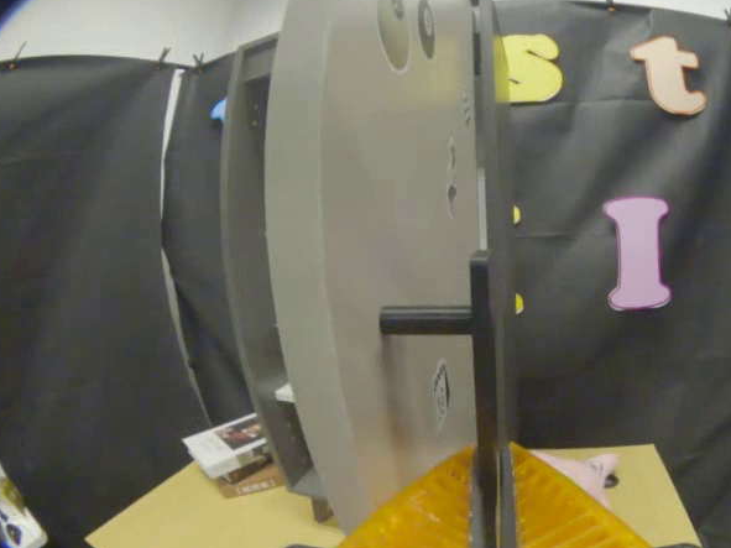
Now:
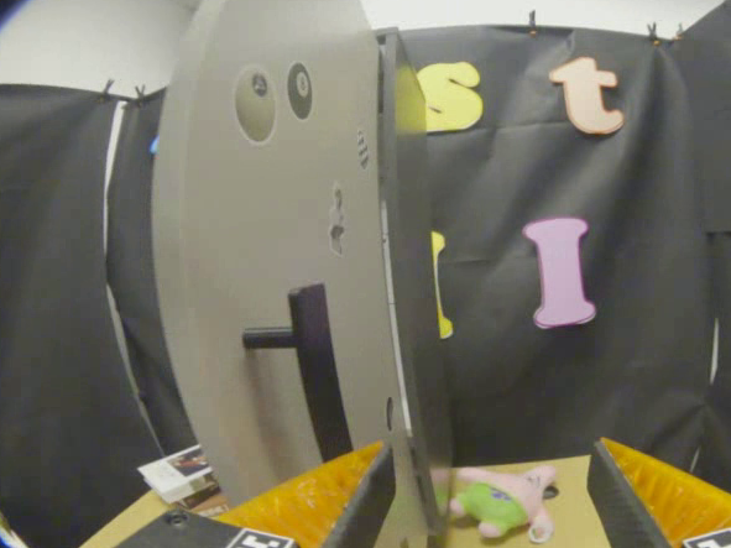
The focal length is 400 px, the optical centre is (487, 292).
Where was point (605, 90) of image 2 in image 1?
[687, 71]
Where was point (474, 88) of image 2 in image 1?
[553, 61]
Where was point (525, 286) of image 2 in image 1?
[601, 265]
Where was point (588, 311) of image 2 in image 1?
[663, 295]
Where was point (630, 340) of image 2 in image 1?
[701, 329]
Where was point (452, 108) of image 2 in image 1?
[530, 79]
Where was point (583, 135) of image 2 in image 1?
[665, 114]
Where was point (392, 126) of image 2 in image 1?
[490, 89]
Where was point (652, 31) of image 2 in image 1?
[730, 16]
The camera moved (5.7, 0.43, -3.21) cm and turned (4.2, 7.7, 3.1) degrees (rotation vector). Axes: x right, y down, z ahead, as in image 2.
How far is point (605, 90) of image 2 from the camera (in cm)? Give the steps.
Same point in image 1: (687, 71)
Lens distortion: too large to triangulate
Depth by eye ~ 96.3 cm
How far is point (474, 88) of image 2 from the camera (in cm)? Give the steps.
Same point in image 1: (553, 61)
Lens distortion: too large to triangulate
Depth by eye ~ 97.7 cm
